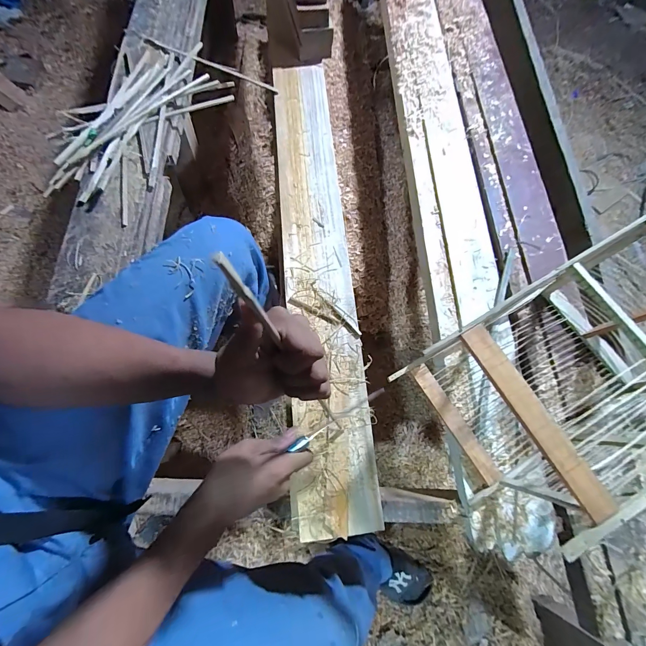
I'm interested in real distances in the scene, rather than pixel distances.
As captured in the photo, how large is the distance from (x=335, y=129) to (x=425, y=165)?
41.3cm

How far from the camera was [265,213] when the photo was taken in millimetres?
1001

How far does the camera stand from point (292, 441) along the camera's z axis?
0.395 m

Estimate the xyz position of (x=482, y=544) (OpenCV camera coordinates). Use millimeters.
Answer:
(236, 328, 483)

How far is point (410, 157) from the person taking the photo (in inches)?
28.81

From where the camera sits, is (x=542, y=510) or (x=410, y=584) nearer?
(x=542, y=510)

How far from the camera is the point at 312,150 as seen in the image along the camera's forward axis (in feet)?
2.153

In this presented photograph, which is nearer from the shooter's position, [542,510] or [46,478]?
[46,478]

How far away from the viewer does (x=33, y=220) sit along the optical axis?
3.610 ft

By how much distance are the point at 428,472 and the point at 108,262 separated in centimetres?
91.5

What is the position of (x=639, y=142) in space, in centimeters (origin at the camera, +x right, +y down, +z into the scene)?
(165.1, -94.1, 170.2)

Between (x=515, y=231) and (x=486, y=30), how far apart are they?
2.149 ft

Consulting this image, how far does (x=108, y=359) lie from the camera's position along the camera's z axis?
29.2 centimetres

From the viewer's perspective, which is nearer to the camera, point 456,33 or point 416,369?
point 416,369

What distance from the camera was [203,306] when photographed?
16.05 inches

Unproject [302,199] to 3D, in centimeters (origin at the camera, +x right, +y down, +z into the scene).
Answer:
(-3.8, -23.0, 60.8)

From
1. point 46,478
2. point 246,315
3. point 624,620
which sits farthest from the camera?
point 624,620

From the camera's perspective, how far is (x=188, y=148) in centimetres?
89.8

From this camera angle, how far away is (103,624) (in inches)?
10.74

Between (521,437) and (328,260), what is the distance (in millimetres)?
423

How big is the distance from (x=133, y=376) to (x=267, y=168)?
94.0cm

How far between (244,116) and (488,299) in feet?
3.689

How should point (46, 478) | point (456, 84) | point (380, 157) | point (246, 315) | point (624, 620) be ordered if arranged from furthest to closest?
1. point (380, 157)
2. point (456, 84)
3. point (624, 620)
4. point (46, 478)
5. point (246, 315)
